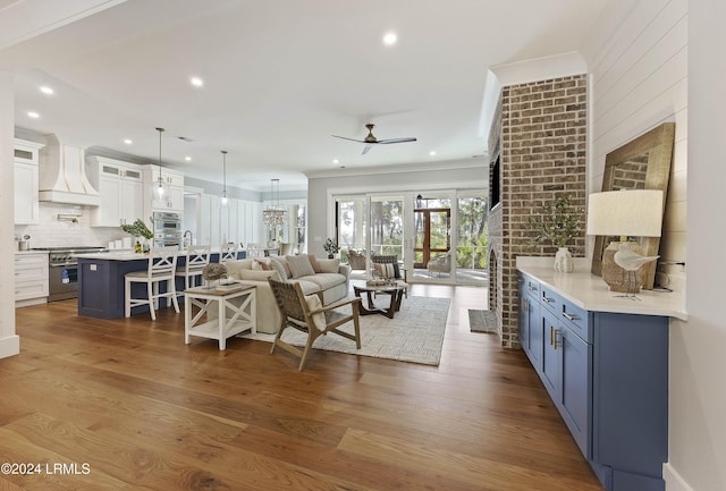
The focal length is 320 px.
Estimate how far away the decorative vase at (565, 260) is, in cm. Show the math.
Endpoints: (564, 247), (564, 273)
Physical size ≈ 22.7 cm
Apparent size = 273 − 247 = 26 px
Distance = focal length × physical size ÷ apparent size = 320 × 22.7 ÷ 26 = 279.4 cm
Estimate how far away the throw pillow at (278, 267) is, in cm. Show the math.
Endpoints: (272, 257), (287, 280)
Physical size ≈ 38.0 cm
Apparent size = √((287 − 272)² + (280 − 257)²) = 27 px
Distance = focal length × physical size ÷ apparent size = 320 × 38.0 ÷ 27 = 450.4 cm
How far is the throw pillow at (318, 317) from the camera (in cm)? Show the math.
Endpoints: (311, 294), (324, 330)
Physical size ≈ 35.9 cm
Apparent size = √((324 − 311)² + (330 − 294)²) = 38 px
Distance = focal length × physical size ÷ apparent size = 320 × 35.9 ÷ 38 = 302.3 cm
